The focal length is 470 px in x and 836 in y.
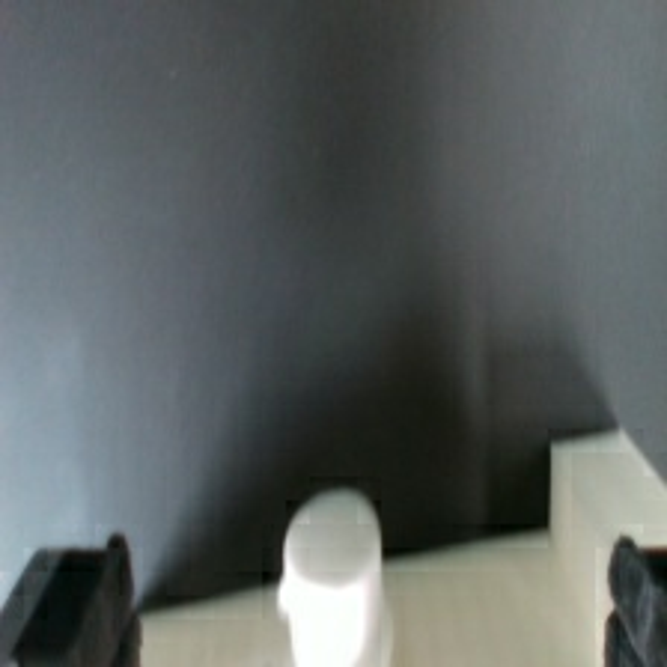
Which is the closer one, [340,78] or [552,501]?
[340,78]

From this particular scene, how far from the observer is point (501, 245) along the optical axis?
0.406 feet

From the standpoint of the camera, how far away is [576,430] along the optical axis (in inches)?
5.29

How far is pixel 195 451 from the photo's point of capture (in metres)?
0.129

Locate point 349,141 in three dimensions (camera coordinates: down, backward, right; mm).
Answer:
(-26, -117, 3)

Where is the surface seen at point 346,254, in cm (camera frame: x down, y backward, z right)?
(-1.1, -12.2, 0.2)

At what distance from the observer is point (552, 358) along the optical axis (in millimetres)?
130

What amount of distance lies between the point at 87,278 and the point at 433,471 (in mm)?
97

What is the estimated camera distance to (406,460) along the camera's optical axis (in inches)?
5.25

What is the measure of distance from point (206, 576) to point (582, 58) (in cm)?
12.7

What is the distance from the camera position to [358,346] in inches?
4.99

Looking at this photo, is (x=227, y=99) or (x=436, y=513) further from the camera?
(x=436, y=513)

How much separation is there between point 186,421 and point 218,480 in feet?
0.043

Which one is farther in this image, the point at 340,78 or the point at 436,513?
the point at 436,513

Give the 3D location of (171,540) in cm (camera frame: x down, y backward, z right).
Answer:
(3.4, -13.4, -4.7)

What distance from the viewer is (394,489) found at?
0.135 m

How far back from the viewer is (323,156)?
0.385 ft

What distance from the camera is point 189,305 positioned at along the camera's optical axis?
122 mm

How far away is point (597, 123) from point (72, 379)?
140mm

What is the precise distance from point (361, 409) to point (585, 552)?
0.059 meters
